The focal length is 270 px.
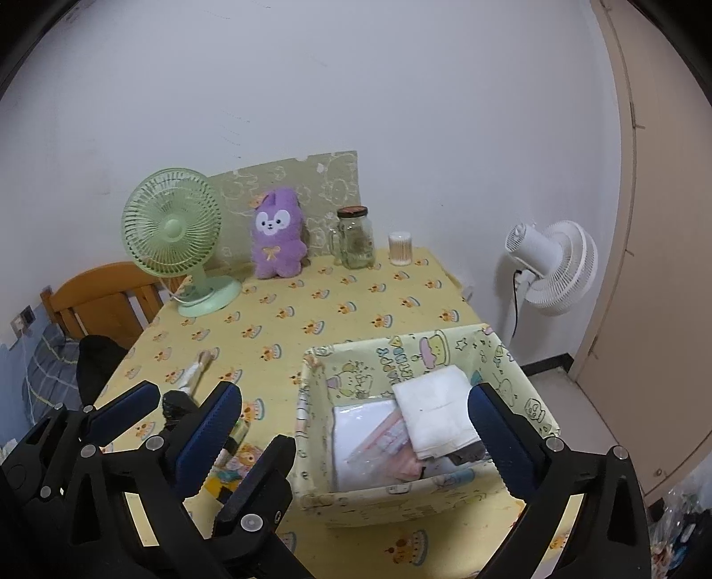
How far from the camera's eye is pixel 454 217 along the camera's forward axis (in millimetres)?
723

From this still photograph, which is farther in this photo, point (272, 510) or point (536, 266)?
point (536, 266)

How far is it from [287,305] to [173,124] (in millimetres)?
616

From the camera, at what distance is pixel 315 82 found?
50.8 centimetres

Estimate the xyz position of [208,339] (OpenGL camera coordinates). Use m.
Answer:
(-0.275, -0.061, -0.466)

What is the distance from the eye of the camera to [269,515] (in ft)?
0.230

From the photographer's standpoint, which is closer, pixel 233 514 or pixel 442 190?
pixel 233 514

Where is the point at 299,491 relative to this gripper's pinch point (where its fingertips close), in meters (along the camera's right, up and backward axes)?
(-0.036, -0.080, -0.014)

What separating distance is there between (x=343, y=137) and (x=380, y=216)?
0.237m

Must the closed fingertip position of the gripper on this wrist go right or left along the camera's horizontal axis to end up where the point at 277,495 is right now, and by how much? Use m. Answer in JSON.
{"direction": "left", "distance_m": 0.029}

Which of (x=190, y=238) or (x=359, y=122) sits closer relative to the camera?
(x=190, y=238)

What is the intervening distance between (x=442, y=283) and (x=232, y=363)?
1.416ft

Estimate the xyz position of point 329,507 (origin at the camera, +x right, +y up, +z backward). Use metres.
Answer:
(-0.015, -0.123, -0.134)

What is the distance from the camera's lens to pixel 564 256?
0.572 metres

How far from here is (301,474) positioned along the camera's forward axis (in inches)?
6.13

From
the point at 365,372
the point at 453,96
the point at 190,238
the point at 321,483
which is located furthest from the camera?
the point at 453,96

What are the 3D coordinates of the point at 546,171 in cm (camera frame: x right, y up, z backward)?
(62.0, 43.7, -64.3)

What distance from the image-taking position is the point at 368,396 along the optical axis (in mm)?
293

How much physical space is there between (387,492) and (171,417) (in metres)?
0.288

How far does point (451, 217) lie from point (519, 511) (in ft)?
2.378

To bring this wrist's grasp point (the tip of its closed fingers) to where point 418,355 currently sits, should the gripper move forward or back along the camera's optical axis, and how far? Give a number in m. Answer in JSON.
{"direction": "forward", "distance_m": 0.144}

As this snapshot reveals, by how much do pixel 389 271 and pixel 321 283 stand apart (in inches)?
6.18

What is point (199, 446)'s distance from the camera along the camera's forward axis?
0.229ft

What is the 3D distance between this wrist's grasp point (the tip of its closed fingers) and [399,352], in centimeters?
14.9

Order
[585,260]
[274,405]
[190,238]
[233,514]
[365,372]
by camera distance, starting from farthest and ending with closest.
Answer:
1. [585,260]
2. [190,238]
3. [274,405]
4. [365,372]
5. [233,514]

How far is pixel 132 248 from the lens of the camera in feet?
1.265

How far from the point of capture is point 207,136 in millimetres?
546
